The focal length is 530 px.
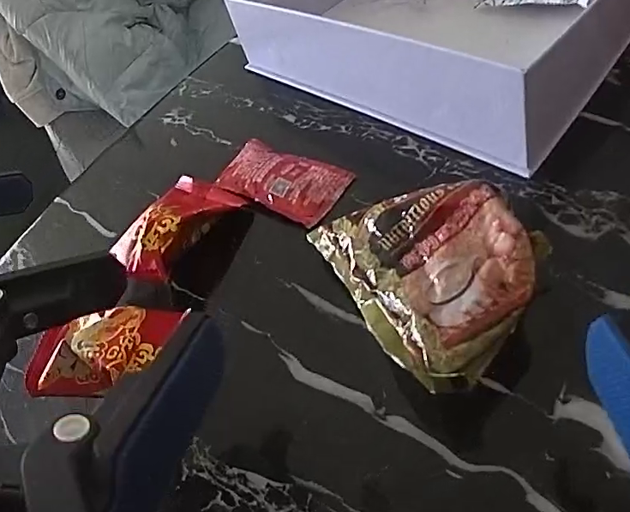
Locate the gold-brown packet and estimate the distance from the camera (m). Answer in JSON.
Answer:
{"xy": [453, 275], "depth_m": 0.172}

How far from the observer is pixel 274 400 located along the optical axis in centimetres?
20.5

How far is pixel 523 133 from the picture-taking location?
21.0 cm

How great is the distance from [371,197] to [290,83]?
122 mm

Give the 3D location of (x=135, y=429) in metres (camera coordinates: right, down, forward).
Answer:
(-0.031, 0.030, 0.083)

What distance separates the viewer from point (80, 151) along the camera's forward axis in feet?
2.567

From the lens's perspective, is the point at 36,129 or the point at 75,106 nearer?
the point at 75,106

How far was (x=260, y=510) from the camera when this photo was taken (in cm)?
17.9

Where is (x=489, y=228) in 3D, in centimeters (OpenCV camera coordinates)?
(5.9, -0.9, 17.0)

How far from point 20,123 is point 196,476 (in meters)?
0.903

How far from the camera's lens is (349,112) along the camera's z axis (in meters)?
0.297

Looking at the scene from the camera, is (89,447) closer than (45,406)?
Yes

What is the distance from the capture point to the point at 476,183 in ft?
0.576

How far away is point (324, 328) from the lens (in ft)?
0.713

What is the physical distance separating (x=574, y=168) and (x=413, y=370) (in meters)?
0.136

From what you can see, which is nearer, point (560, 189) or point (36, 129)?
point (560, 189)

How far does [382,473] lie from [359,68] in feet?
0.648

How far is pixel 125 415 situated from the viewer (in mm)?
86
